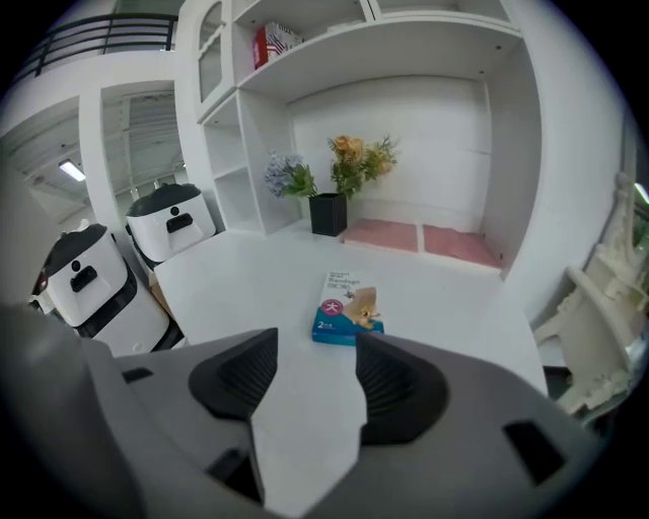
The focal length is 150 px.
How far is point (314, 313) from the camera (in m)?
0.230
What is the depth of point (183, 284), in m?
0.320
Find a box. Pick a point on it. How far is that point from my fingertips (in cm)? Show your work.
Where the fingertips would meet: at (308, 331), depth ≈ 10.7 cm
Box: at (348, 310), depth ≈ 20.5 cm
Ahead = object depth − fingertip depth = 20.5 − 10.7 = 9.8 cm
Right of the fingertips ≈ 4.9 cm
Down from the fingertips ≈ 1.8 cm
Straight-line distance = √(ahead² + right² + down²) = √(9.8² + 4.9² + 1.8²) = 11.1 cm
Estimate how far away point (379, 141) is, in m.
0.397
